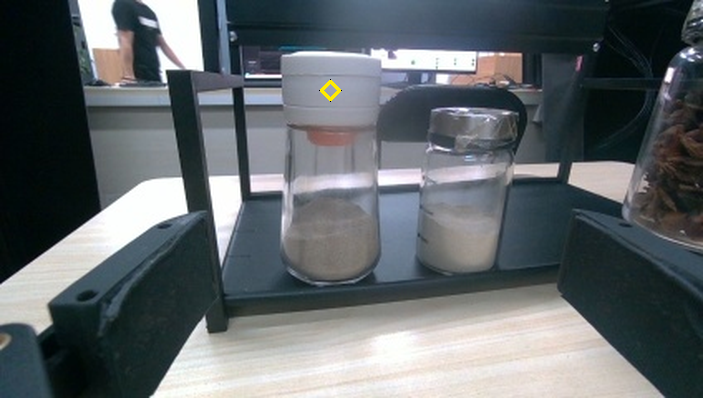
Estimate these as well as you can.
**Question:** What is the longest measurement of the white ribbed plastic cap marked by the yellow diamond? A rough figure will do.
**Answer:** I make the white ribbed plastic cap marked by the yellow diamond about 2 inches.

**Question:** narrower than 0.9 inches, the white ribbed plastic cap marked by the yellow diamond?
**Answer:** No.

